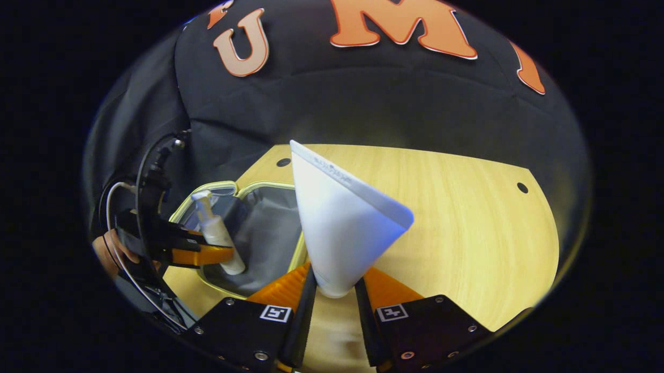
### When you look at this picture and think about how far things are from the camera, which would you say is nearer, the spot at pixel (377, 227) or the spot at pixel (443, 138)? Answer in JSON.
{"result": "spot at pixel (377, 227)"}

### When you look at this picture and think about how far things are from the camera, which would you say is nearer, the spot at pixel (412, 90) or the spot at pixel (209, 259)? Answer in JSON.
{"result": "spot at pixel (209, 259)"}

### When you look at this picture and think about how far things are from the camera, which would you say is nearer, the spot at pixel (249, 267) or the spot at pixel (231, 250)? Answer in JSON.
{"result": "spot at pixel (231, 250)"}

